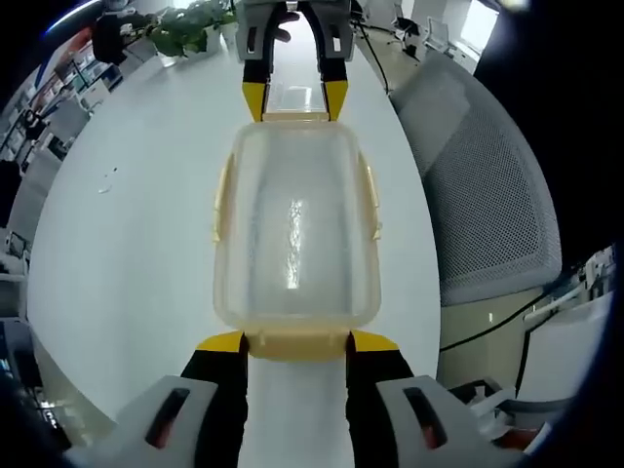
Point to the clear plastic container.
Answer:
[295,234]

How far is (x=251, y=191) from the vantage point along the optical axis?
21.7 cm

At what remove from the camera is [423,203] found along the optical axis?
0.872 feet

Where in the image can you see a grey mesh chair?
[483,185]

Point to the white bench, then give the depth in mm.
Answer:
(136, 224), 247 mm

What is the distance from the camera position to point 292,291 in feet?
0.61

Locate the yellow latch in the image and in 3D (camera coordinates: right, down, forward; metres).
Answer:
(297, 344), at (-0.005, 0.064, 0.110)

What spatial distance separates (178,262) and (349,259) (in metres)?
0.21

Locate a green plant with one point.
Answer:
(190,29)

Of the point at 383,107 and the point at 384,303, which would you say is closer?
the point at 384,303

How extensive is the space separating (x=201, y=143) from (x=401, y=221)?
1.121ft

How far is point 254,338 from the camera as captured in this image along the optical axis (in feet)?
0.35

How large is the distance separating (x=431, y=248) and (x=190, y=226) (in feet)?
1.07

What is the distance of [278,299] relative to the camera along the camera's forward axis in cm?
18.3

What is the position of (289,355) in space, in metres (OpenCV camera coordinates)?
(-0.010, 0.073, 0.111)

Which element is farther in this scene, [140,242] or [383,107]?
[383,107]

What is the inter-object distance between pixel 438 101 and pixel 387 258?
0.33 m

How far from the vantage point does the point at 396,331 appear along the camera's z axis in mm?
206

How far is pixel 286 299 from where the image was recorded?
0.18 metres

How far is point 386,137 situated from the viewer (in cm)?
30.9

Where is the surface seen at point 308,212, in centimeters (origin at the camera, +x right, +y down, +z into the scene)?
(0.3, -2.5, 21.4)

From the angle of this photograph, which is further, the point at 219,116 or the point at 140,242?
the point at 219,116
